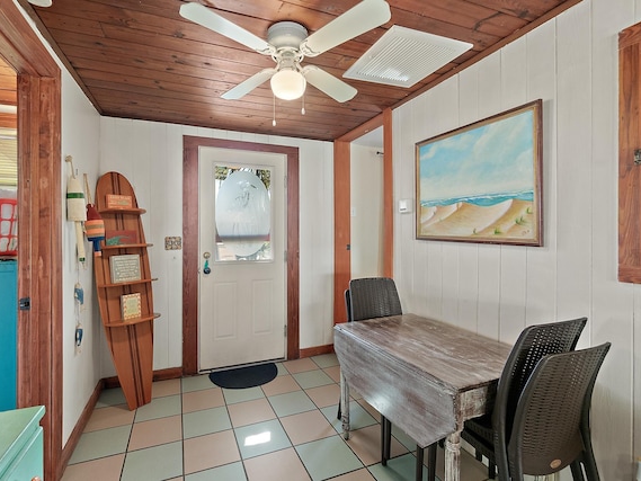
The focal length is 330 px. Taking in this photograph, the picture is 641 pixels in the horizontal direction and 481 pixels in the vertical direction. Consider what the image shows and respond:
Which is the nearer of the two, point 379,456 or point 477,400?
point 477,400

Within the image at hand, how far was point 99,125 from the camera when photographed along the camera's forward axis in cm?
274

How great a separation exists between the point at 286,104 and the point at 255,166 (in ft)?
3.01

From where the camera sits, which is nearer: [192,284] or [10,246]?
[10,246]

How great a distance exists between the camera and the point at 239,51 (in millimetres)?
1832

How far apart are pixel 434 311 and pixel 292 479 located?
1341mm

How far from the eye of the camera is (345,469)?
6.15ft

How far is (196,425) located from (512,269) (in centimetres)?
224

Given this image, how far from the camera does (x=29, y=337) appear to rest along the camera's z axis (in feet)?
5.39

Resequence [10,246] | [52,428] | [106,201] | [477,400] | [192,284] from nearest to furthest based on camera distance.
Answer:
[477,400], [52,428], [10,246], [106,201], [192,284]

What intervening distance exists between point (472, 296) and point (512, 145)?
88cm

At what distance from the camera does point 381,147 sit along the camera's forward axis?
3833 mm

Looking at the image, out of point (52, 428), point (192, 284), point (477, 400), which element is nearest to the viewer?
point (477, 400)

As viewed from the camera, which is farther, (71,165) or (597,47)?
(71,165)

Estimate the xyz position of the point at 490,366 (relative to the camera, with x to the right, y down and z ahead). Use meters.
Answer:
(0.76, 0.56, 1.52)

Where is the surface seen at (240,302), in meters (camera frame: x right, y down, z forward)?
(-0.80, 0.62, 3.30)

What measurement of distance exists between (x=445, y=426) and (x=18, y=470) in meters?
1.33

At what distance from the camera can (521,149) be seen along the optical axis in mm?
1752

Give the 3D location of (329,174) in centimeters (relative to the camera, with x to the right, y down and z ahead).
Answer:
(9, -73, 366)

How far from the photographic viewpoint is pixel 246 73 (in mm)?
2111

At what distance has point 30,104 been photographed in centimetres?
166

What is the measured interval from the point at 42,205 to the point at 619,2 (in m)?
2.78

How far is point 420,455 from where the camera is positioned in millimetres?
1648
